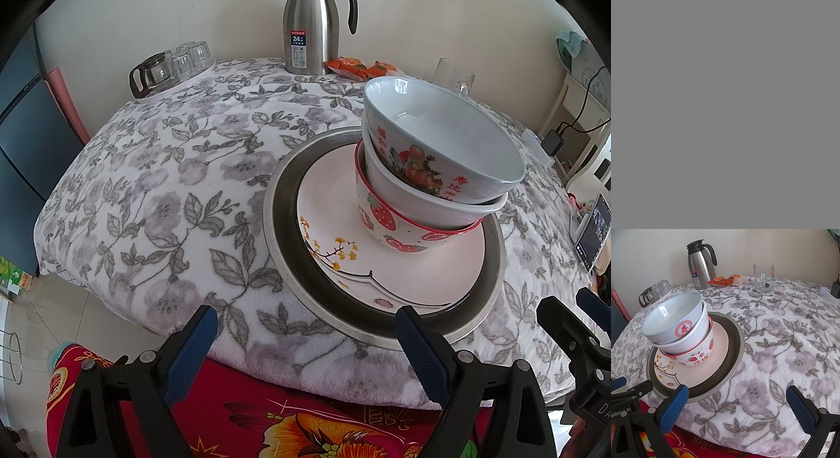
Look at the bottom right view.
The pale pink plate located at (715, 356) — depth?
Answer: 217 millimetres.
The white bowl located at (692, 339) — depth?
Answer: 165 millimetres.
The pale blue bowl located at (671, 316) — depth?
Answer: 207 millimetres.
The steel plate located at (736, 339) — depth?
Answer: 225 millimetres.
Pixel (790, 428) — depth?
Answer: 142 millimetres.
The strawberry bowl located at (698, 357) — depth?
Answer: 204 millimetres.
